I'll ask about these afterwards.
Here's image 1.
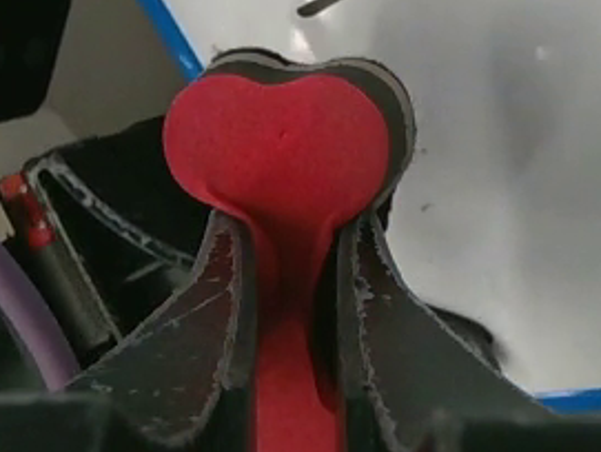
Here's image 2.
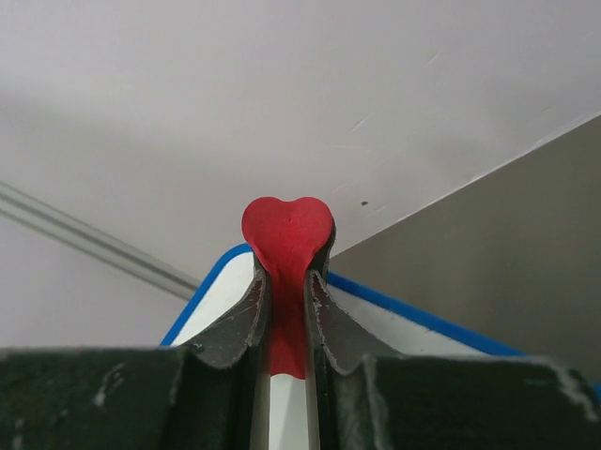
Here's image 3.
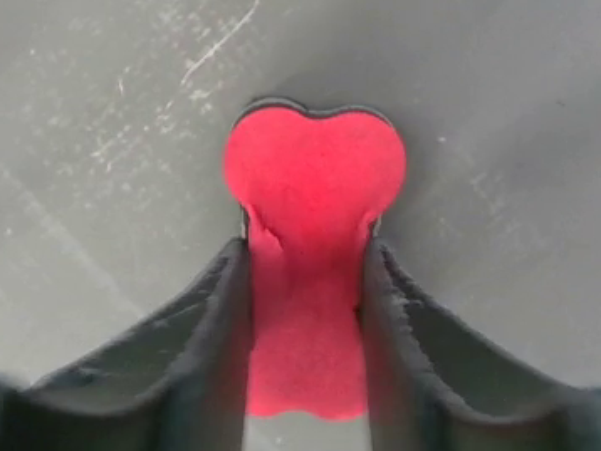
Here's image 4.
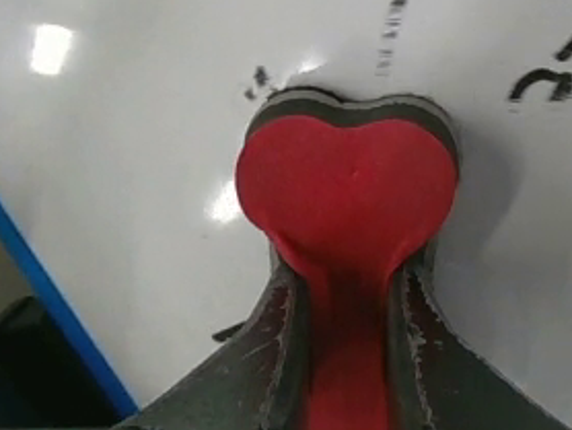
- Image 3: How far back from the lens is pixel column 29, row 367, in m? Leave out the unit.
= 0.175
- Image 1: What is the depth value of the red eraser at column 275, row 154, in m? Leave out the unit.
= 0.130
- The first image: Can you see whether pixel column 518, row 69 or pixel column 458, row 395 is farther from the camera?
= pixel column 518, row 69
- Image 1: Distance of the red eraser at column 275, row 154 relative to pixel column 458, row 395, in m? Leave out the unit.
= 0.056
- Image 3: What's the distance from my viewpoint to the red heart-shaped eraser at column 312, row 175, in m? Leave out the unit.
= 0.133
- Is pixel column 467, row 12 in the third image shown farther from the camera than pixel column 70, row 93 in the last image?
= No
